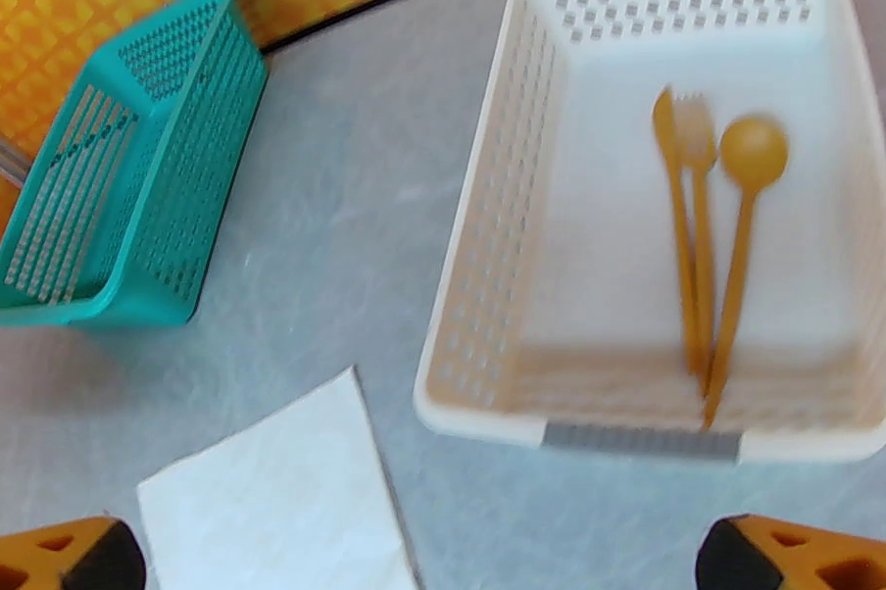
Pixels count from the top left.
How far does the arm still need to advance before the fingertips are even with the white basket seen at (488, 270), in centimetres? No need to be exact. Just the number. 24
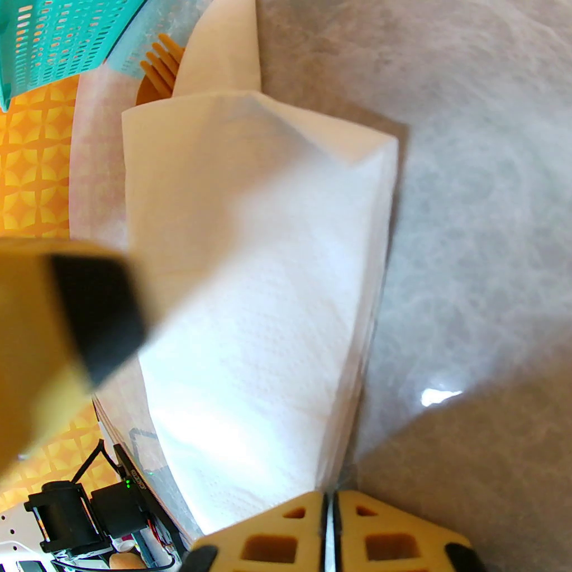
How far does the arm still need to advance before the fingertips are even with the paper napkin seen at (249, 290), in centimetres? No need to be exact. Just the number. 2
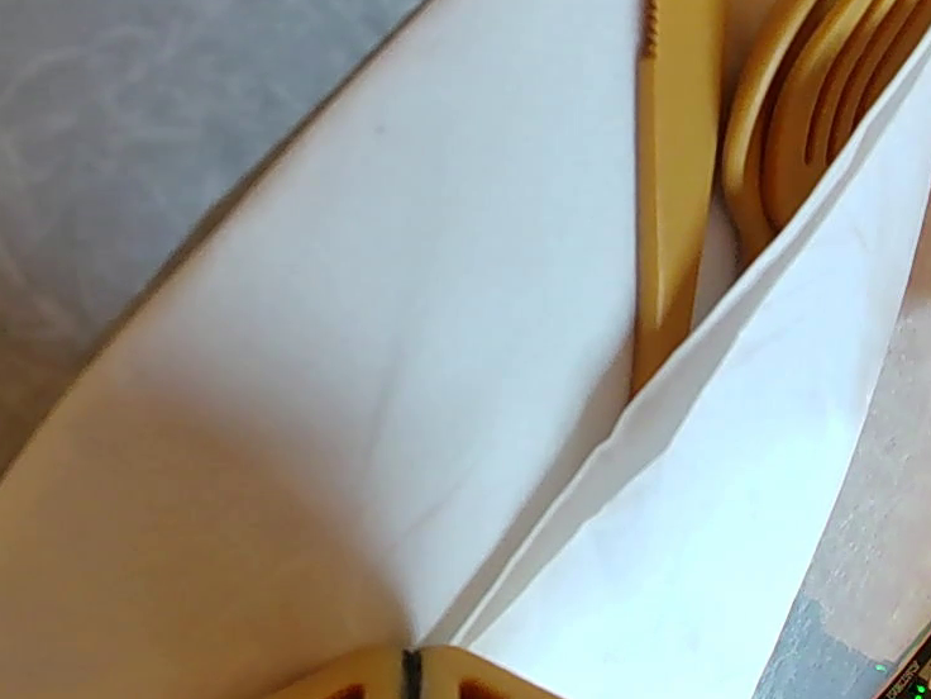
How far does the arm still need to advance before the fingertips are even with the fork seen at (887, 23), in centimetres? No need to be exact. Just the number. 3
